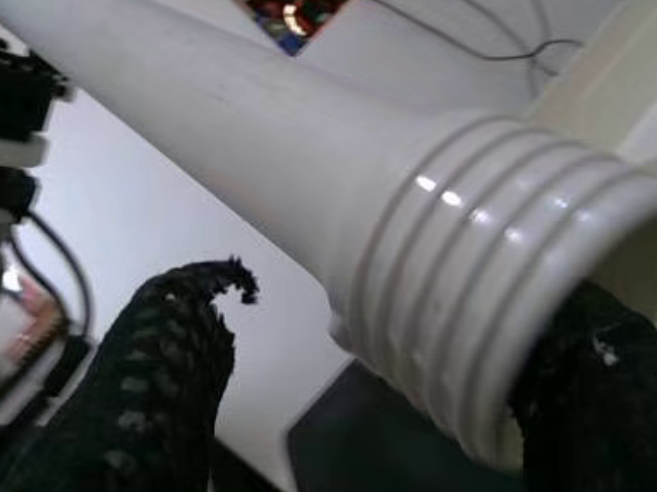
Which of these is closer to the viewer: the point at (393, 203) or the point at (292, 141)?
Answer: the point at (393, 203)
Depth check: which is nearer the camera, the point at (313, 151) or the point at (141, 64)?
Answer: the point at (313, 151)
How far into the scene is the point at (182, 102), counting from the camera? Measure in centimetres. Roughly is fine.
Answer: 13 centimetres
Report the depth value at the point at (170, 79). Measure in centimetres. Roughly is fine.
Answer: 13 centimetres
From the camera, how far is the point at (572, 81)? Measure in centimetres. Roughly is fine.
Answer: 45 centimetres
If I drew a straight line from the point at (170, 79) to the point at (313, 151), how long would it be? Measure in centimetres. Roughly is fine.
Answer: 5 centimetres
